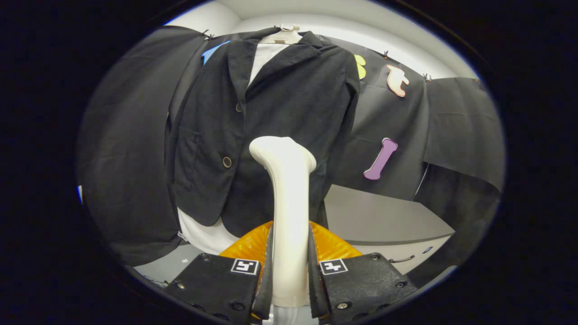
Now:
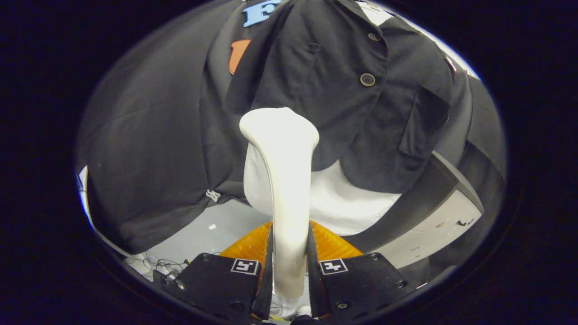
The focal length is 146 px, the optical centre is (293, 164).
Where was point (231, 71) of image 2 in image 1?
hidden
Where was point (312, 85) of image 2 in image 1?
[196, 170]
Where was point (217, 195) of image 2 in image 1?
hidden
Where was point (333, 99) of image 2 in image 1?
[207, 181]
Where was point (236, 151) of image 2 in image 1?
hidden
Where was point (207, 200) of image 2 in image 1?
[179, 239]
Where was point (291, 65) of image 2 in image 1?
[185, 155]
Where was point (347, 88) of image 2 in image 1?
[213, 172]
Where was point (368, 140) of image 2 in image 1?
[239, 208]
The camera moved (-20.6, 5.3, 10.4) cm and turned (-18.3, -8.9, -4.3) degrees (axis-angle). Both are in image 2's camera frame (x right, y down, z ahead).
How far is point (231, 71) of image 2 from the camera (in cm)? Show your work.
In image 1: hidden, so can't triangulate
Depth ≈ 59.9 cm
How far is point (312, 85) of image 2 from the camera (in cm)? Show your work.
In image 1: (196, 170)
Lens distortion: too large to triangulate
Depth ≈ 19.7 cm
